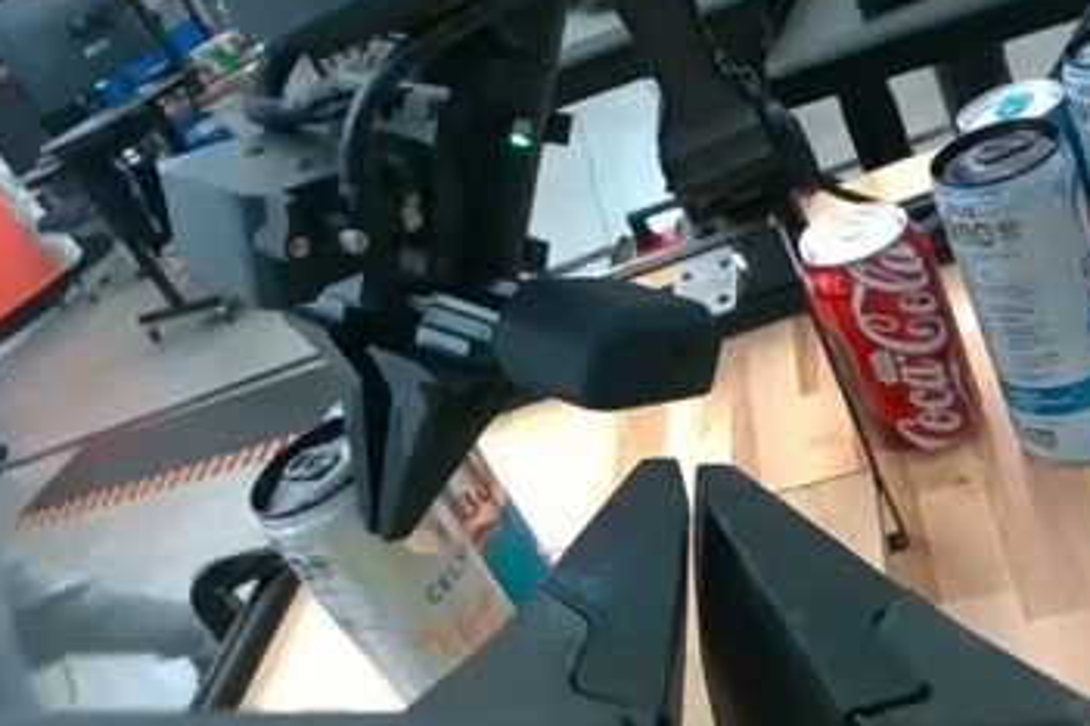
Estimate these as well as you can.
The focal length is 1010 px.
Q: If the photo were flipped vertically, which side would the red can at (880, 302) be on, right or left?
A: Right.
Q: Which direction of camera yaw, left or right, would take the red can at (880, 302) farther from the middle of the image?
A: Left.
